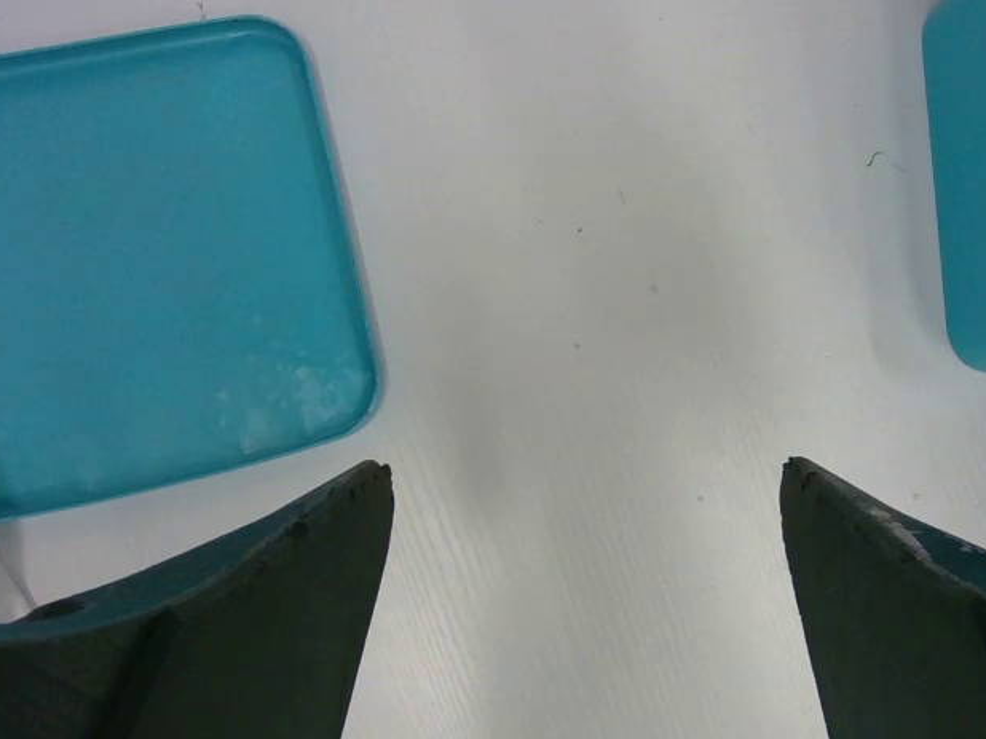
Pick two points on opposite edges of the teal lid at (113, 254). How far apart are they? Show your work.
Real span ~ 19.4 cm
Edges: (78, 44), (153, 486)
Span in the image = sqrt((153 - 78)**2 + (486 - 44)**2) = 448 px
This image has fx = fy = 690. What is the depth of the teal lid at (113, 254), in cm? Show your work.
Distance from the camera = focal length * real span / span in the image = 690 * 19.4 / 448 = 29.9 cm
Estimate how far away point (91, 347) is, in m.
0.288
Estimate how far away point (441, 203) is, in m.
0.306
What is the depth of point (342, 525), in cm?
11.8
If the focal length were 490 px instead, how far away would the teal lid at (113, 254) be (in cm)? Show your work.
Distance from the camera = focal length * real span / span in the image = 490 * 19.4 / 448 = 21.2 cm
